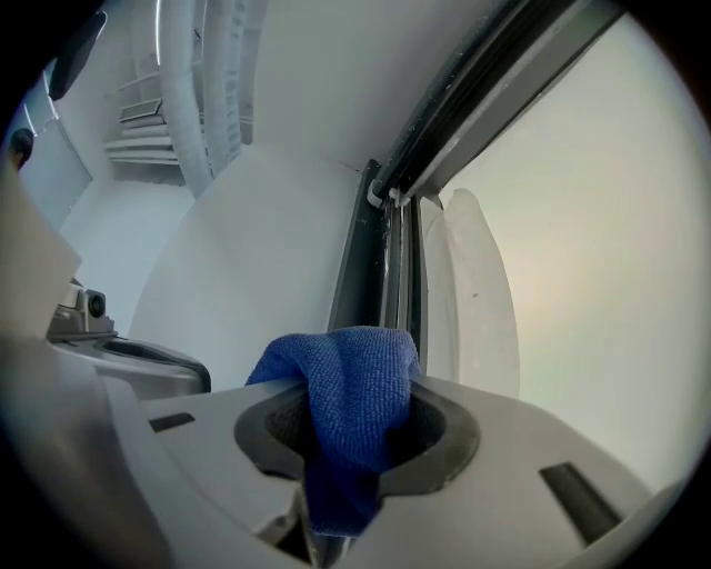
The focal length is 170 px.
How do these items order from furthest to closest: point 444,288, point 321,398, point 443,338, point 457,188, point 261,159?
1. point 261,159
2. point 457,188
3. point 444,288
4. point 443,338
5. point 321,398

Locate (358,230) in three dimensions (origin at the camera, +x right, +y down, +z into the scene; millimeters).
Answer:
(3, -70, 212)

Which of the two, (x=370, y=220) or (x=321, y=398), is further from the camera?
(x=370, y=220)

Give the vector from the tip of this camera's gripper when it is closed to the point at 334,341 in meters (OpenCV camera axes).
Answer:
(-0.005, -0.021, -0.016)

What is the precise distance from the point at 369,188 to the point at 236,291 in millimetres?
225

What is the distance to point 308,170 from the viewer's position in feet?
0.917

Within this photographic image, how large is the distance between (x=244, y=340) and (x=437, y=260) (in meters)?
0.227

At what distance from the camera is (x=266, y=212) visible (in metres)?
0.218

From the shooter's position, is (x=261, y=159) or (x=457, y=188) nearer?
(x=457, y=188)

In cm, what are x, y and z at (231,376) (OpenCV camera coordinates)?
(-12.9, 9.5, 13.8)

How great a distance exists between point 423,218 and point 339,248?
122 millimetres

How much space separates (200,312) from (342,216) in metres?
0.240

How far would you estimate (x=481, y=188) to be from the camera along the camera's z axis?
0.151 meters

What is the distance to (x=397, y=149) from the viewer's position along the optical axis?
0.157 meters

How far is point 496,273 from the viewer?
0.124 meters

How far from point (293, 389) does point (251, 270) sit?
162 mm

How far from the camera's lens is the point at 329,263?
225 mm

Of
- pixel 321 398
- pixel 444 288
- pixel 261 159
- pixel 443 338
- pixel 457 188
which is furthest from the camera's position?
pixel 261 159

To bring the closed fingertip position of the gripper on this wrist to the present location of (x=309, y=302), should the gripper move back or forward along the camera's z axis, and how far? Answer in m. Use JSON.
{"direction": "forward", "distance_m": 0.091}

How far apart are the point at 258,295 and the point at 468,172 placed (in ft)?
0.998

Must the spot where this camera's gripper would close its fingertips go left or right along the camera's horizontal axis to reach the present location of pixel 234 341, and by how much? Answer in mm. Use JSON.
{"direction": "left", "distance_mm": 122}

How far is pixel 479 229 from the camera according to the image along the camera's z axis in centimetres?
15.0

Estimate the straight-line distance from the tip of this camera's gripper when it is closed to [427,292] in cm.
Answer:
10.2

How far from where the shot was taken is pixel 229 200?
0.201m

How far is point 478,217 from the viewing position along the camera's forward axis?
0.153m

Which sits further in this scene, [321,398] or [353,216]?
[353,216]

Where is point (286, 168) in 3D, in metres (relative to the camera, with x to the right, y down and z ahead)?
(-0.130, -0.216, 0.262)
